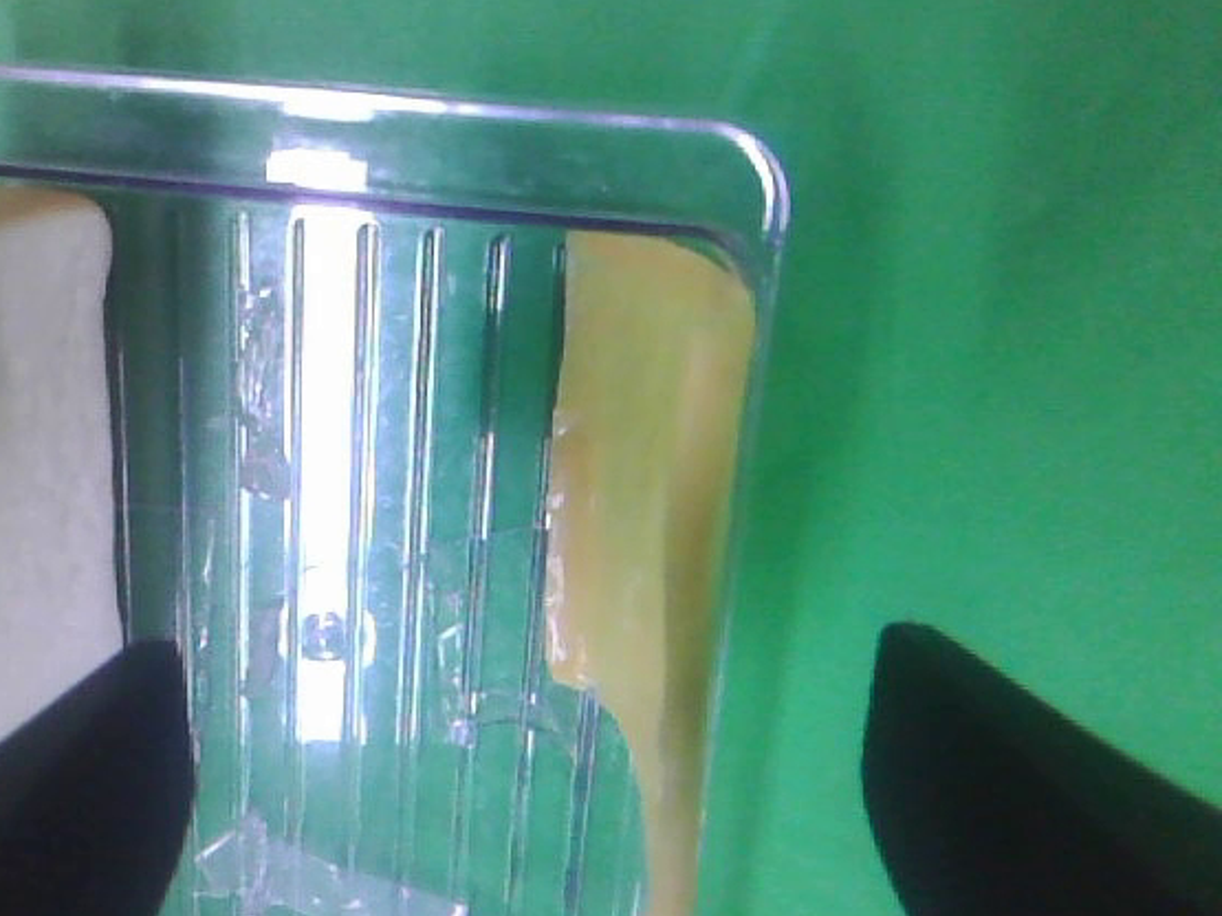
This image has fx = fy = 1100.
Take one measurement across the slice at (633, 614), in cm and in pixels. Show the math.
Real size ≈ 3.0 cm
Edge pixels: (546, 607), (713, 621)
Size in pixels = √((713 - 546)² + (621 - 607)²) = 168 px
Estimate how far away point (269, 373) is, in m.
0.19
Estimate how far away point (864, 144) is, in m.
0.17
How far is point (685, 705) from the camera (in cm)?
18.5
